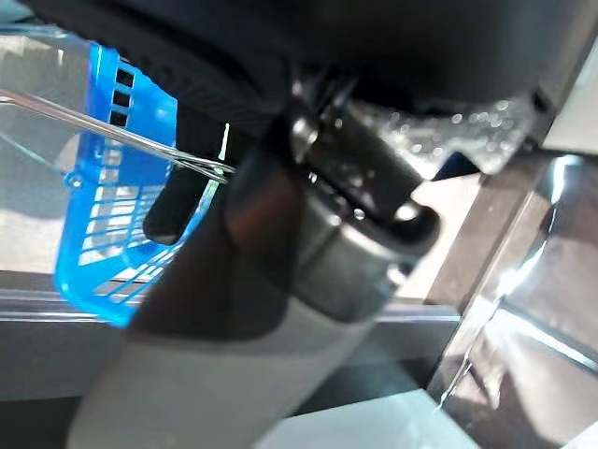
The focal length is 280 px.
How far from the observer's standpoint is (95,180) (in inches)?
10.42

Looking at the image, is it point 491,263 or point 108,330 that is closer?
point 108,330

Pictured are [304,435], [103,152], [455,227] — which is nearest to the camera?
[103,152]

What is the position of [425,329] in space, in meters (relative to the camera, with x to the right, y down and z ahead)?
(0.376, 0.274, 0.850)

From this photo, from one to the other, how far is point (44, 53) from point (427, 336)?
3.491 feet

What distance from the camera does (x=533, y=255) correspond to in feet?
3.208

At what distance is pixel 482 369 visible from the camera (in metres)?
1.012

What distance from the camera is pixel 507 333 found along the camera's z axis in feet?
3.239

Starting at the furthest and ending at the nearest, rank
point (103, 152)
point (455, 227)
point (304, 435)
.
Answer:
point (455, 227), point (304, 435), point (103, 152)

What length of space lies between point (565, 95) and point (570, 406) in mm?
889

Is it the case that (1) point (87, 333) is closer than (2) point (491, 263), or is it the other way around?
(1) point (87, 333)

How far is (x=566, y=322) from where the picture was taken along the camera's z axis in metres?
0.841

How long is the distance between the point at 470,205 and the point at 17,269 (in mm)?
1191

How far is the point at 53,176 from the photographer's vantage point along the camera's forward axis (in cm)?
45.5

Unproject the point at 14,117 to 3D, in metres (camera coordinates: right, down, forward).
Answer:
(-0.424, -0.180, 0.407)

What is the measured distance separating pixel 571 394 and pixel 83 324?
1.261 meters

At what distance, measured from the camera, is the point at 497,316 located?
3.316 feet

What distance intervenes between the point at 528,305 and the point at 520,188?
39.0 cm

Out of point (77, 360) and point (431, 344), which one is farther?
point (431, 344)

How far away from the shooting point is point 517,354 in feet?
3.127

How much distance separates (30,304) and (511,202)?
45.33 inches

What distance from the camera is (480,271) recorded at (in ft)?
2.999

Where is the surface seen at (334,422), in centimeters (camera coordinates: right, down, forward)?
(8.9, 49.0, 75.3)
